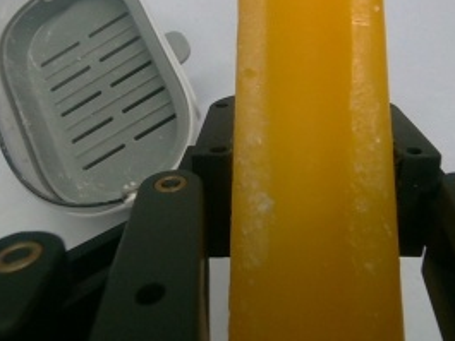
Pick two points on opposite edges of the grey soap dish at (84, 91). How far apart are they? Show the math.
Real span ~ 8.6 cm
Edges: (0, 144), (153, 25)
Span in pixels = sqrt((153 - 0)**2 + (144 - 25)**2) = 194 px
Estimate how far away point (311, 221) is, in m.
0.071
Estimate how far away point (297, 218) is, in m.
0.071
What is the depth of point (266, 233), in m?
0.071
